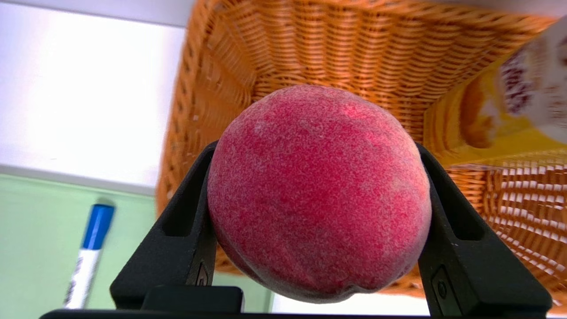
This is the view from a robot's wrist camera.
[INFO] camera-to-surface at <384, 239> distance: 74 millimetres.
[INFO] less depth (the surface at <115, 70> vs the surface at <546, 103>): The surface at <546, 103>.
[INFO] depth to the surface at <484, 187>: 259 millimetres.
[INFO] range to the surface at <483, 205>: 256 millimetres.
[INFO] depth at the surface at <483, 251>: 77 millimetres.
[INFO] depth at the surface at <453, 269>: 77 millimetres.
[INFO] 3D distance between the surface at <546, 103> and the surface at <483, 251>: 98 millimetres.
